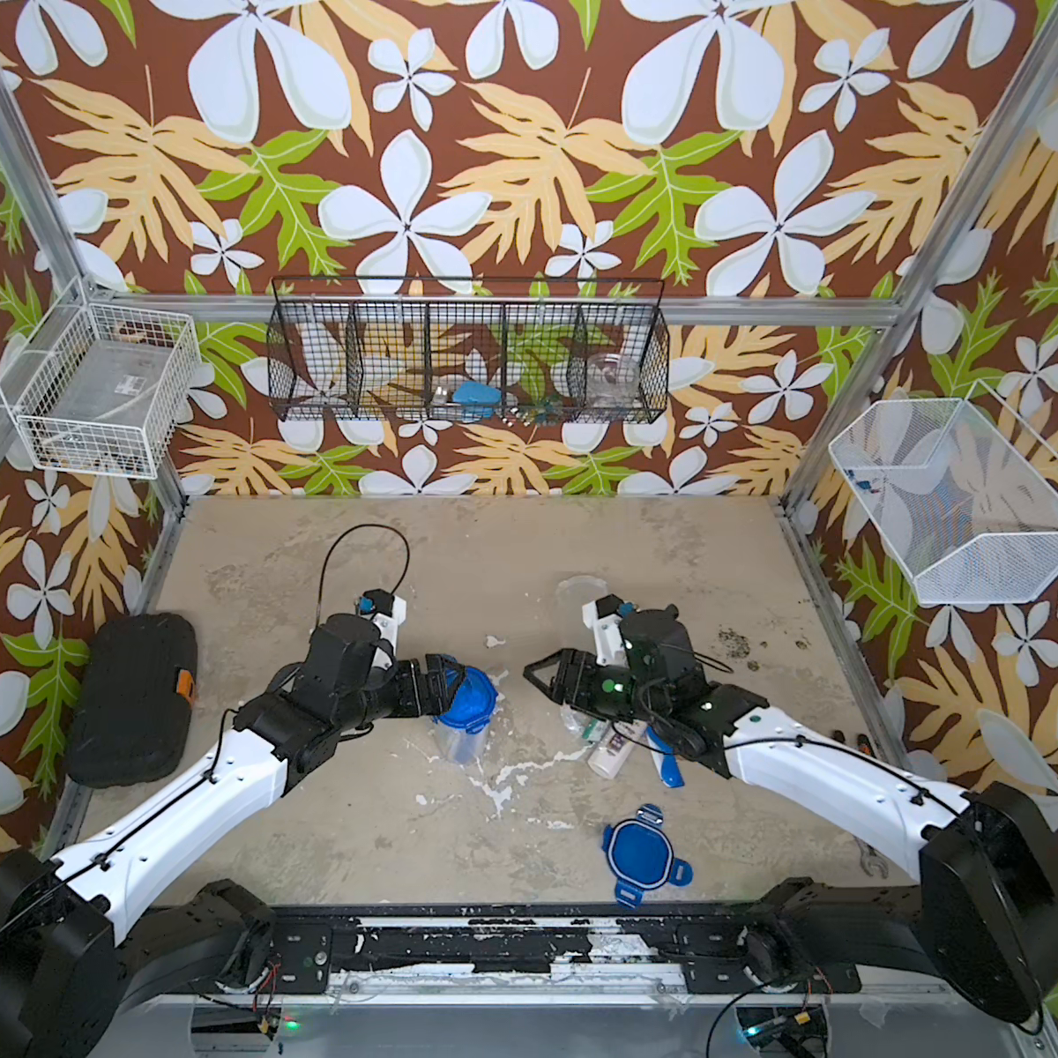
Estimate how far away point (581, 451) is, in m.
1.201
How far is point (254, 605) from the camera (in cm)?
108.0
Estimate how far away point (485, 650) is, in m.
1.027
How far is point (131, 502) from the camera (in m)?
1.130
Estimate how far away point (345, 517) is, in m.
1.211
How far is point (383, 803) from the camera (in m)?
0.878
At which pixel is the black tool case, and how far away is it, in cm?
(136, 697), 90.0 cm
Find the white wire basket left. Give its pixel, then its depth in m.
(99, 389), 0.868 m
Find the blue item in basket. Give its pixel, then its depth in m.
(477, 396), 0.960 m
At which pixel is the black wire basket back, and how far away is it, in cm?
(386, 348), 101.6 cm
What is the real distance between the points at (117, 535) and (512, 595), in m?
0.668
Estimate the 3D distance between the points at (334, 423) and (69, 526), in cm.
44.9
